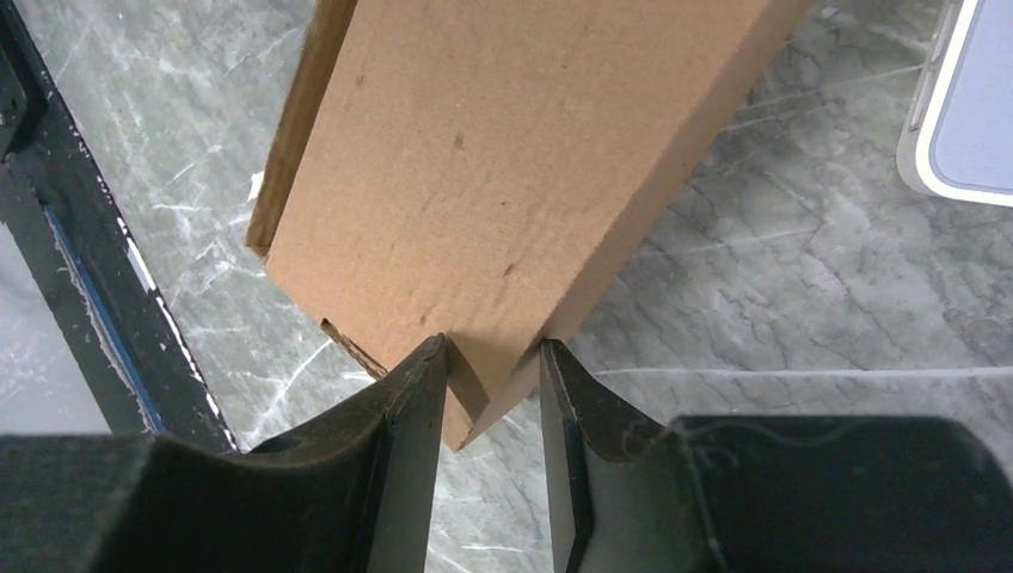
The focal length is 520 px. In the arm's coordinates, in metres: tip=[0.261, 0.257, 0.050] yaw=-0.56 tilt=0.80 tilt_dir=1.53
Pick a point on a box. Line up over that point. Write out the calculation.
Box: pixel (514, 155)
Going straight down, the gripper lands at: (495, 349)
Gap right in the image ≈ 0.011 m
Gap up in the image ≈ 0.053 m
Image right, in the arm's axes = (cos(yaw), sin(yaw)) = (cos(-0.56), sin(-0.56)) = (0.847, -0.531)
Image up, in the arm's axes = (-sin(yaw), cos(yaw)) = (0.531, 0.847)
Move = gap right * image right + gap up * image up = 0.011 * (0.847, -0.531) + 0.053 * (0.531, 0.847) = (0.037, 0.039) m
Goal = tip + move = (0.261, 0.257) + (0.037, 0.039) = (0.298, 0.296) m
Length of the move = sqrt(0.037^2 + 0.039^2) = 0.054 m
Already lined up (within 0.02 m)? 0.054 >= 0.02, so no
